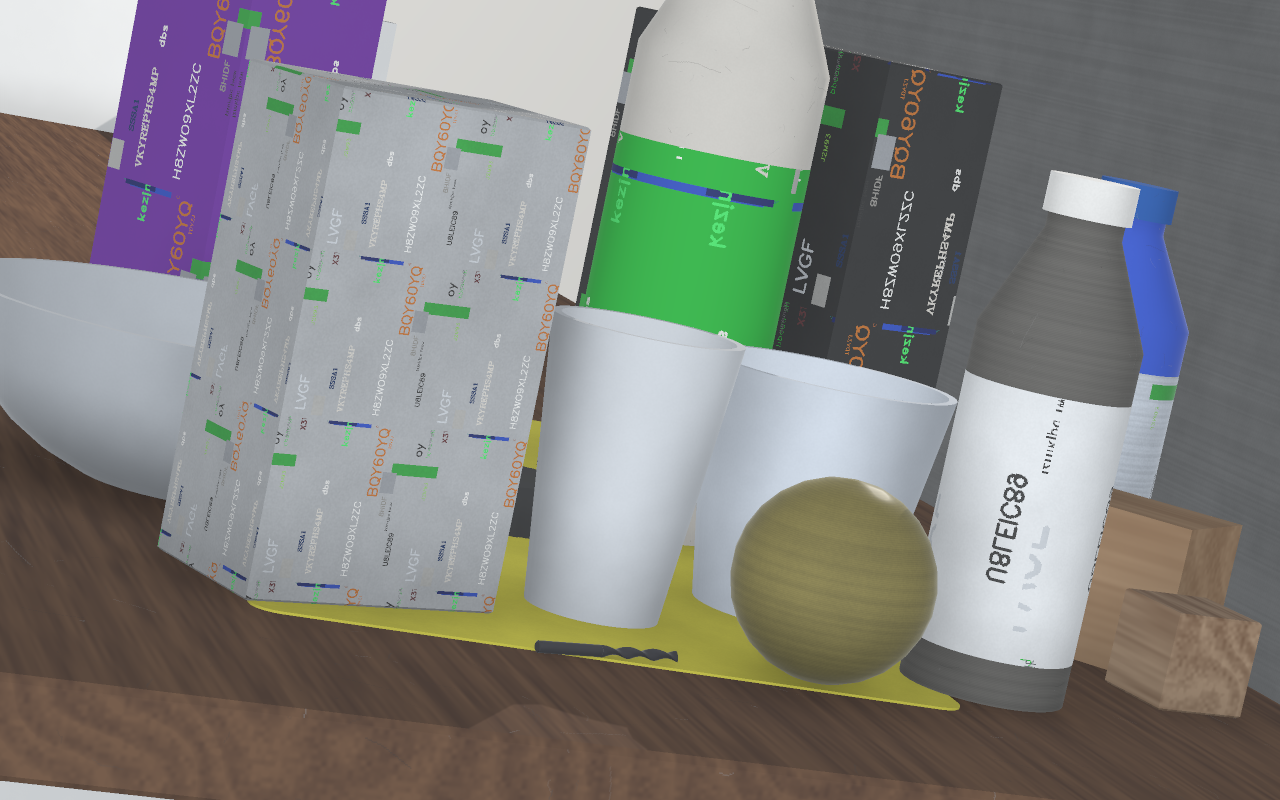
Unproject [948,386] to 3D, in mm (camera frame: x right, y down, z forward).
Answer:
(216, -9, 2172)

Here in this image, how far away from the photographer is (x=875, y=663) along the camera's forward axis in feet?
3.22

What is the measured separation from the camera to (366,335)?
3.123ft

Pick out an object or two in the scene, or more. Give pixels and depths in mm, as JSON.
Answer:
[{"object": "box", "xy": [370, 342], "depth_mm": 953}, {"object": "ball", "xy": [833, 580], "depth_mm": 967}]

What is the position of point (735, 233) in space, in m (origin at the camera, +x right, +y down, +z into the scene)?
(0.036, -0.063, 1.180)

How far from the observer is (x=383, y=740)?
84.5 centimetres

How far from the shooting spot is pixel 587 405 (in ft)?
3.31

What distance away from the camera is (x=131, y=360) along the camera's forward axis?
3.352 ft

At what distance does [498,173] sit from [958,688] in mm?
230

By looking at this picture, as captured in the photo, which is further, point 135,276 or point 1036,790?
point 135,276

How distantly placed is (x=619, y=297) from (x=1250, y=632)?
27.3cm

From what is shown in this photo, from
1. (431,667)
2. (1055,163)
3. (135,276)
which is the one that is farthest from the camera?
(1055,163)

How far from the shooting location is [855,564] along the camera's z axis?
96.7 cm

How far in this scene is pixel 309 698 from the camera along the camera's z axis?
85.1 cm

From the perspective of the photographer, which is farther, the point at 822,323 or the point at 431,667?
the point at 822,323

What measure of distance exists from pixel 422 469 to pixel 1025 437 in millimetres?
197

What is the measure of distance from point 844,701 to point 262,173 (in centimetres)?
24.7

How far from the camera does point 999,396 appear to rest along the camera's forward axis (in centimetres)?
101.5
